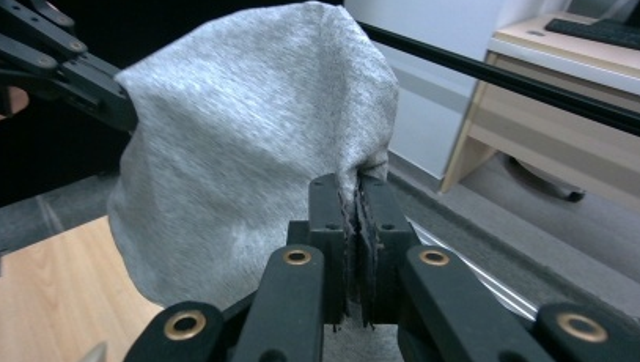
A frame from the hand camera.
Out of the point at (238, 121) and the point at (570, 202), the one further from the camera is the point at (570, 202).
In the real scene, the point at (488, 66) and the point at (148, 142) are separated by 1.005 metres, point to point.
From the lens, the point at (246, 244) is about 0.165 metres away.
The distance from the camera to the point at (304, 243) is 0.086 metres.
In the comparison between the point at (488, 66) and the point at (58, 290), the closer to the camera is the point at (58, 290).
